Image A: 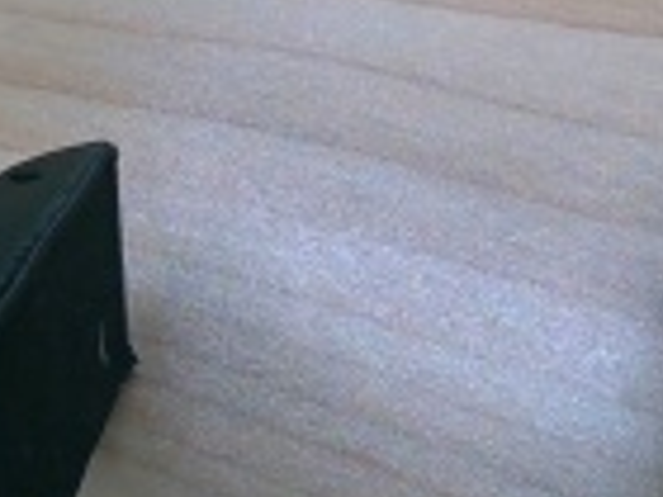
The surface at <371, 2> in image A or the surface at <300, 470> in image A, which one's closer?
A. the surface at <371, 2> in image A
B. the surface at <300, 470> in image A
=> B
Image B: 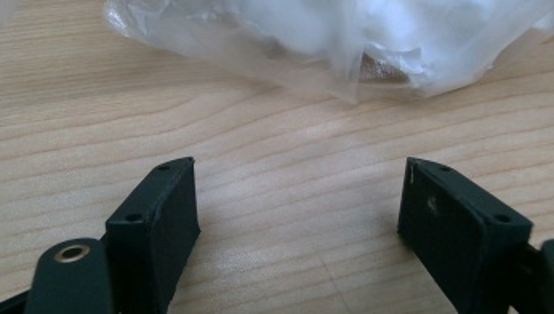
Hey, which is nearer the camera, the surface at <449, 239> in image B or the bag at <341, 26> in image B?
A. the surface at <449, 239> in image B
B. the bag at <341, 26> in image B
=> A
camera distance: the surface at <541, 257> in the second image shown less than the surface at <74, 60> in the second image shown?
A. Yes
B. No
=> A
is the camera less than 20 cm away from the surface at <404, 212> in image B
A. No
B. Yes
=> B
